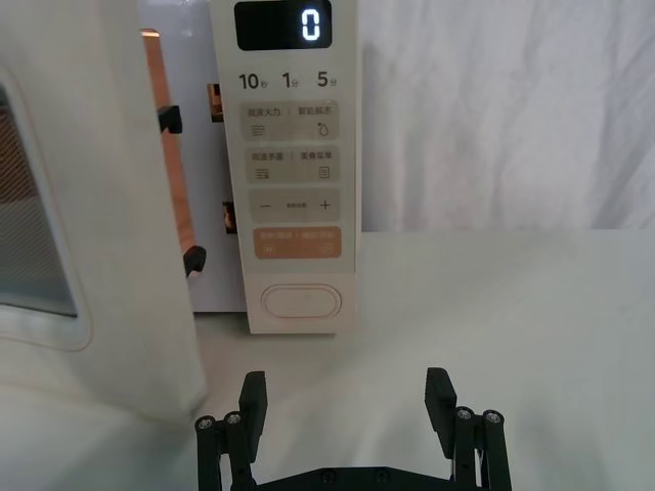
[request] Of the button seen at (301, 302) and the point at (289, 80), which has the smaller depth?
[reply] the point at (289, 80)
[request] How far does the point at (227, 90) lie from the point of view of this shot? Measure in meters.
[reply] ~0.24 m
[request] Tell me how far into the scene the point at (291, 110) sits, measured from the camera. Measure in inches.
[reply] ~9 in
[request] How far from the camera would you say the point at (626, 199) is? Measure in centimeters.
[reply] ~58 cm
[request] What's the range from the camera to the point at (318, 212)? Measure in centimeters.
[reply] ~26 cm
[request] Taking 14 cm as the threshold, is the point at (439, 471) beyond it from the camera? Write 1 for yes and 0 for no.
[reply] 1
